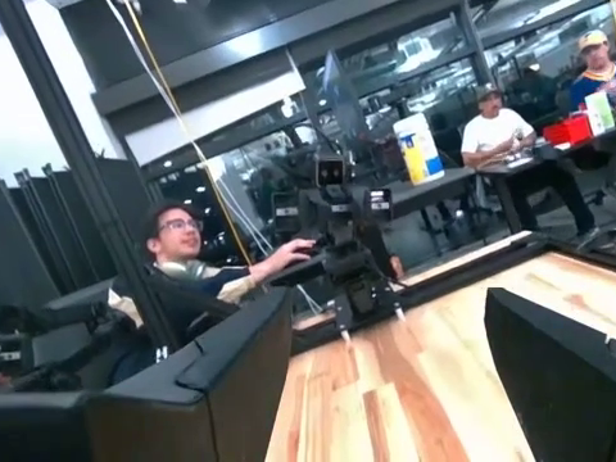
- Need depth of point (580, 75) from the camera. Measure in cm. No need to be exact. Write numbers in words.
- Two hundred seventy-four centimetres
- Point (399, 347) vs point (402, 152), which is nearer the lens?
- Point (399, 347)
- From where the camera is, is point (608, 64) the more distant one compared to point (131, 380)? (yes/no)
- Yes
- Q: distance between point (131, 380) and point (75, 243), in cm? No need to be exact. Write numbers in words.
- Two hundred forty-eight centimetres
- What's the distance to point (309, 34) from the camera position, in cm? No need to be exact. Write numbers in words.
- Three hundred fifteen centimetres
- how far between point (608, 64) and point (309, 34)
Measure in cm. No need to be exact. Write numbers in words.
- Two hundred fifteen centimetres
- How far does point (402, 152) sit from point (580, 75), in cm? No need to be exact. Write numbers in words.
- Two hundred thirty-five centimetres
- Looking at this photo, what's the depth of point (75, 243), in cm? No need to be exact. Write numbers in words.
- Two hundred twenty-six centimetres
